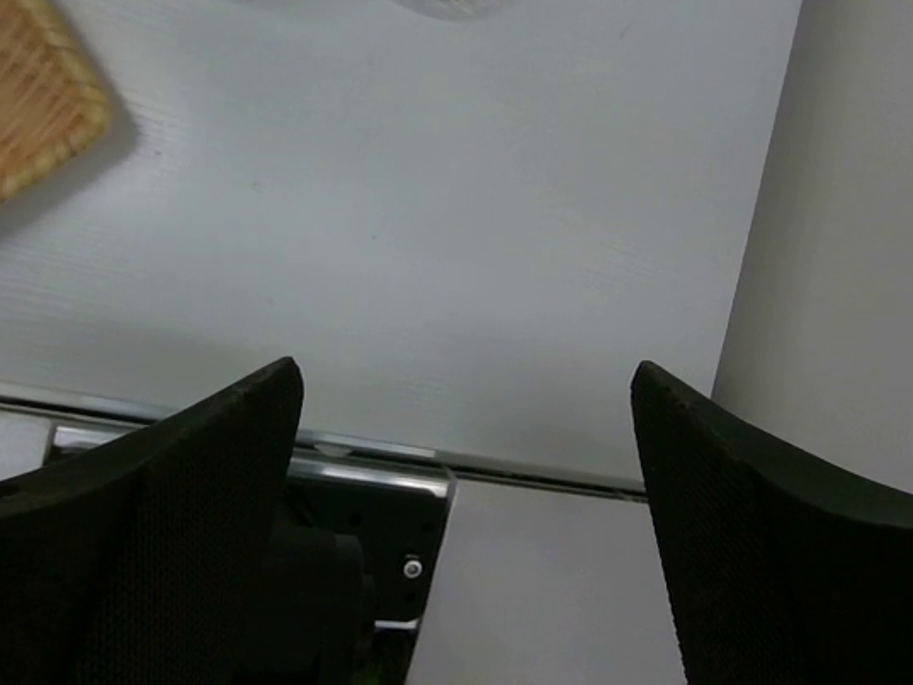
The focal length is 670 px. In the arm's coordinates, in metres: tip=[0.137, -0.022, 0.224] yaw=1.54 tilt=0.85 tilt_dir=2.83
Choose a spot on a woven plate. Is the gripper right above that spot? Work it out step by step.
Woven plate: pixel (21, 102)
Spot straight below the gripper: (361, 294)
Offset right in the image: about -0.146 m
Offset up in the image: about 0.088 m
Image right, in the arm's axes = (cos(yaw), sin(yaw)) = (cos(1.54), sin(1.54)) = (0.031, 1.000)
Image up, in the arm's axes = (-sin(yaw), cos(yaw)) = (-1.000, 0.031)
Move = offset right * image right + offset up * image up = -0.146 * (0.031, 1.000) + 0.088 * (-1.000, 0.031) = (-0.093, -0.143) m
Goal = tip + move = (0.137, -0.022) + (-0.093, -0.143) = (0.044, -0.165) m
Distance to move = sqrt((-0.093)^2 + (-0.143)^2) = 0.171 m
Lined up (within 0.02 m)? 0.171 >= 0.02, so no
